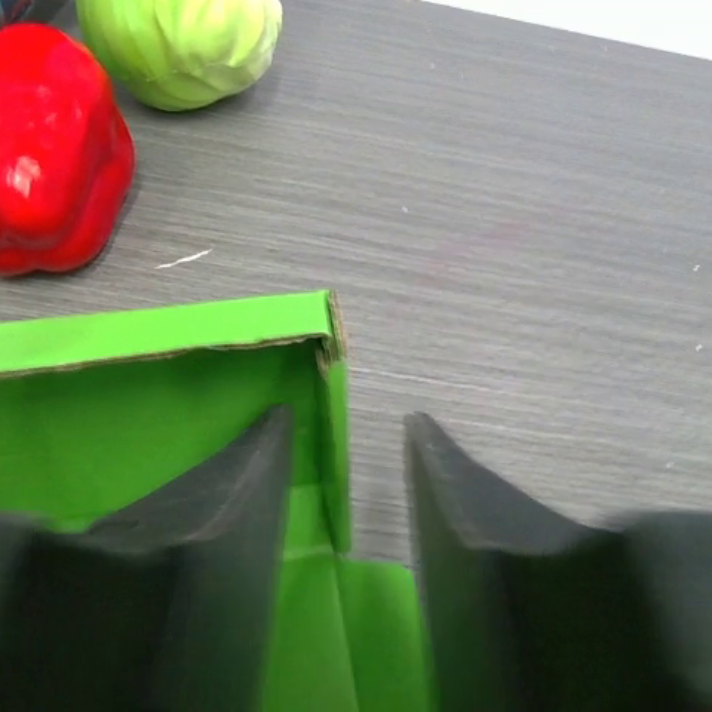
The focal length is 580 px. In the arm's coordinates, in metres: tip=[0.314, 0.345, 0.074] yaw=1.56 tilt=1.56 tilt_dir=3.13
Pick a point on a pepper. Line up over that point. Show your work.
Pepper: pixel (20, 134)
Spot straight below the gripper: (337, 480)
Error right in the image ~ -0.118 m
Error up in the image ~ 0.109 m
Image right, in the arm's axes = (cos(yaw), sin(yaw)) = (cos(1.56), sin(1.56)) = (0.011, 1.000)
Image up, in the arm's axes = (-sin(yaw), cos(yaw)) = (-1.000, 0.011)
Move = error right * image right + error up * image up = -0.118 * (0.011, 1.000) + 0.109 * (-1.000, 0.011) = (-0.110, -0.117) m
Target = tip + move = (0.314, 0.345) + (-0.110, -0.117) = (0.204, 0.228) m
Distance to move = sqrt((-0.110)**2 + (-0.117)**2) = 0.161 m
Lined up before moving (within 0.02 m)? 0.161 >= 0.02, so no
